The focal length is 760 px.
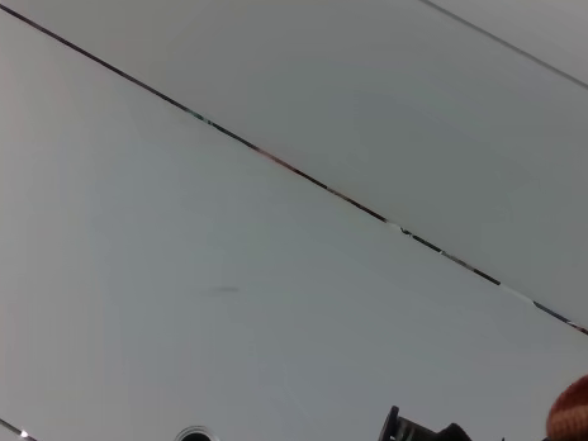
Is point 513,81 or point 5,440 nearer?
point 513,81

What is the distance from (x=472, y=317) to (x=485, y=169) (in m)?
0.26

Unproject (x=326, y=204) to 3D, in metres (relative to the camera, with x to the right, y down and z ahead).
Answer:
(0.039, -0.019, 0.932)

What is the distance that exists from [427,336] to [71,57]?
0.55 meters

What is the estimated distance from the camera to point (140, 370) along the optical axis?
0.87 metres

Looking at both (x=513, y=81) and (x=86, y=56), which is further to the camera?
(x=86, y=56)

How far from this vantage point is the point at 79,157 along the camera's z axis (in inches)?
36.70

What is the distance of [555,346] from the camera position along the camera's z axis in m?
0.90

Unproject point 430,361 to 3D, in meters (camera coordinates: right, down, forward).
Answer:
(0.158, 0.164, 0.888)

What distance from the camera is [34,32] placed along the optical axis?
970 mm

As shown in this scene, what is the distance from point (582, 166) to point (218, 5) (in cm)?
35.4

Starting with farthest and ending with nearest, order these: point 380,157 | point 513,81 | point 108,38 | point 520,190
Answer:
1. point 108,38
2. point 380,157
3. point 520,190
4. point 513,81

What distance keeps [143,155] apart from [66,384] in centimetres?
27.7

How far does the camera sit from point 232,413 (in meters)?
0.86

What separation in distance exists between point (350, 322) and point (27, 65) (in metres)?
0.50

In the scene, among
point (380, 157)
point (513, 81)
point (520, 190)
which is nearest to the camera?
point (513, 81)

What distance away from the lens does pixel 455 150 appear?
2.322ft

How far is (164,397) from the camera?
33.90 inches

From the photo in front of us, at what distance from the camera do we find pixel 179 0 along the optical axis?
740 millimetres

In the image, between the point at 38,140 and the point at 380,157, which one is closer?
the point at 380,157

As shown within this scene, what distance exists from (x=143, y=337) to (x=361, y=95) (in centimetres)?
37.8

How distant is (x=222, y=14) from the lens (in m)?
0.72

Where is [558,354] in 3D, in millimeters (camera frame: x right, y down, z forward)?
(312, 158, 900)
